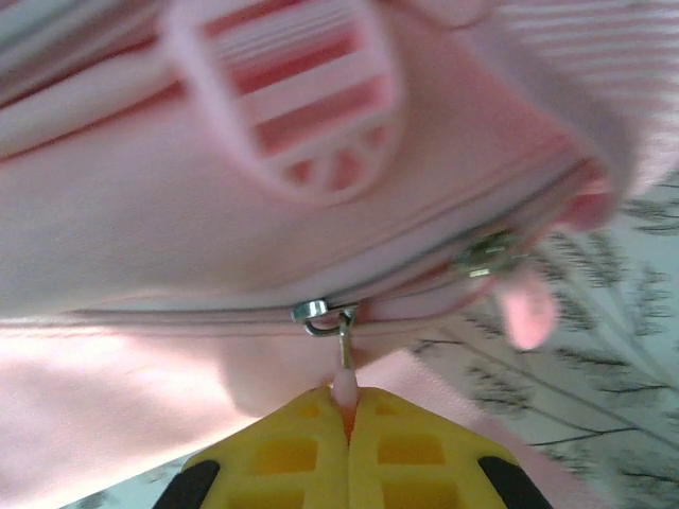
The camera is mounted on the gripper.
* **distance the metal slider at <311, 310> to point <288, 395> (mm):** 28
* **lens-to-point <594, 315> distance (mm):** 120
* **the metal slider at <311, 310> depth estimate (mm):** 83
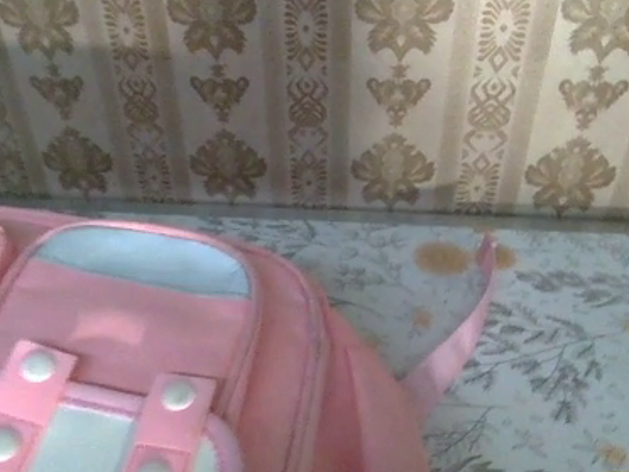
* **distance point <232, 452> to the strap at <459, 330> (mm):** 221
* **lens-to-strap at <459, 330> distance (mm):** 423
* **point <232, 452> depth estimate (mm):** 240
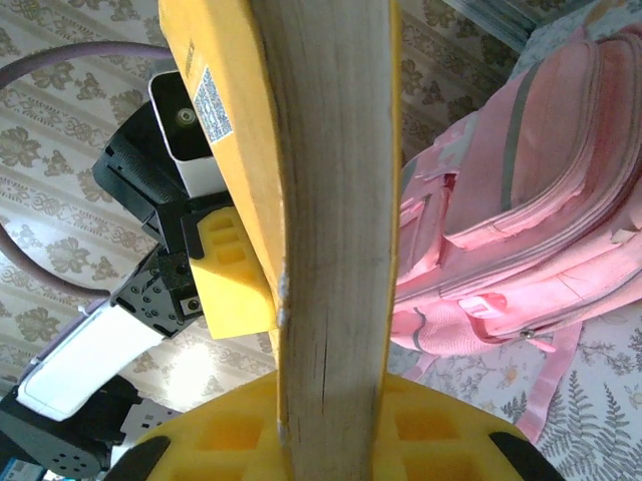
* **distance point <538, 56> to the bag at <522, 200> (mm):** 454
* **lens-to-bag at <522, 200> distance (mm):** 312
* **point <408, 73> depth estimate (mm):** 733
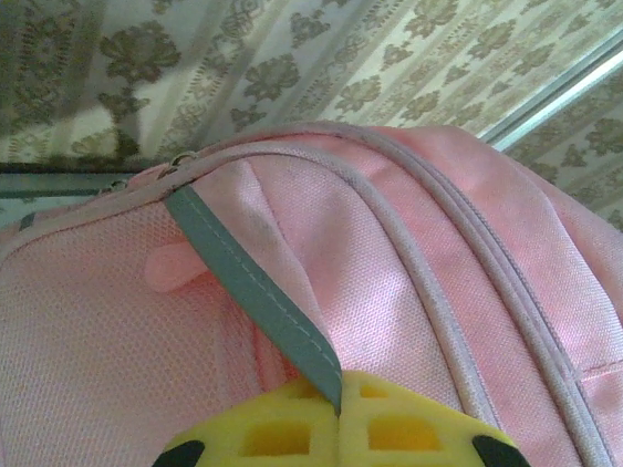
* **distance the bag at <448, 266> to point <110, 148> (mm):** 443
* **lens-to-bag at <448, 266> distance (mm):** 134
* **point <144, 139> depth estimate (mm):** 485
